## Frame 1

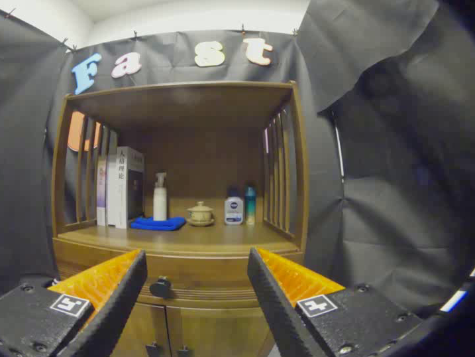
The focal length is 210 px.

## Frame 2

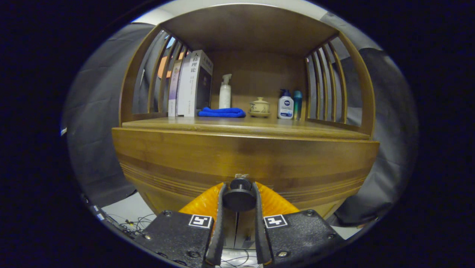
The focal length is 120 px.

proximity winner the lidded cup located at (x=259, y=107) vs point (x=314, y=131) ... point (x=314, y=131)
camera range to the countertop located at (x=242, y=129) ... 6.3 inches
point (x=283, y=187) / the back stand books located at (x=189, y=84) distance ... 15.1 inches
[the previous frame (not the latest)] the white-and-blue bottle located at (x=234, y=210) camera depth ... 27.0 inches
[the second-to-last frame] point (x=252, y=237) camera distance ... 20.2 inches
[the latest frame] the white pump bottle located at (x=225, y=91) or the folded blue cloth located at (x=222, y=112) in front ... the folded blue cloth
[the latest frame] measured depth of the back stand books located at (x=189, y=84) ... 12.7 inches
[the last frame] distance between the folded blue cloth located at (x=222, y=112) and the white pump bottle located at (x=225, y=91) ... 5.2 inches
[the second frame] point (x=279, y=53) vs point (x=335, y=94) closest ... point (x=335, y=94)
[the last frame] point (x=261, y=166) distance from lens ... 6.0 inches
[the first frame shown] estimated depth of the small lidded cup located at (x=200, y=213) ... 25.0 inches
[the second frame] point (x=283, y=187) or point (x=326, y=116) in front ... point (x=283, y=187)
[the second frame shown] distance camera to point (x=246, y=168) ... 6.0 inches
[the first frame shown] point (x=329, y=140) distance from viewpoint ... 39.1 inches
